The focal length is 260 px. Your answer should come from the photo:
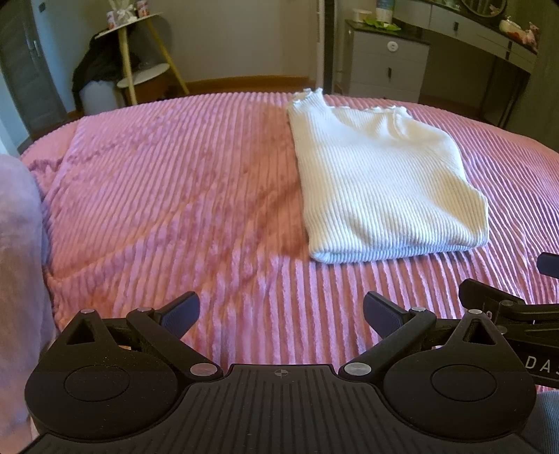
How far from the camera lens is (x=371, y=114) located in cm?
35.6

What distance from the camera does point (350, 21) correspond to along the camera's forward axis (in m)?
1.05

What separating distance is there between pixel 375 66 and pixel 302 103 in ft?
3.26

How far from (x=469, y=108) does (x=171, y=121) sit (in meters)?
2.01

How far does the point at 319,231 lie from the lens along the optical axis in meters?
0.23

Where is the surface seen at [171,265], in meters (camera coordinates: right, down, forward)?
(-0.114, 0.036, 0.254)

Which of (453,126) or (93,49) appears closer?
(453,126)

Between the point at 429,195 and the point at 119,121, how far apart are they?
60.3cm

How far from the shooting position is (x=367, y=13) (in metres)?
1.03

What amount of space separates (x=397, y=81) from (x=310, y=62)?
659 millimetres

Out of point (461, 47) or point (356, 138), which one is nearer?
point (356, 138)

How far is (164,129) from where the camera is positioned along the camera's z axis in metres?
0.42

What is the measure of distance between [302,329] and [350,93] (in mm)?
1348

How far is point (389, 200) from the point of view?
0.749ft

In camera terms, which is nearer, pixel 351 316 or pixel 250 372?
pixel 250 372

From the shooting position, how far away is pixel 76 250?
0.27m

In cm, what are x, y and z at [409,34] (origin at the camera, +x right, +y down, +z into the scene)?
(66.9, -102.1, 94.4)

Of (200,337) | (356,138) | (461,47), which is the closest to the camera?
(200,337)

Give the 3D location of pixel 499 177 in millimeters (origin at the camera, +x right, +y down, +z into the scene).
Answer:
(366, -90, 318)

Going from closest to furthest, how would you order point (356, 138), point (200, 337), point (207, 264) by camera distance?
point (200, 337), point (207, 264), point (356, 138)

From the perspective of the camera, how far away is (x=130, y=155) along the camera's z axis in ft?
1.26

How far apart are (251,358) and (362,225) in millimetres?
148

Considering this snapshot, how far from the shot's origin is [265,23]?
50.97 inches
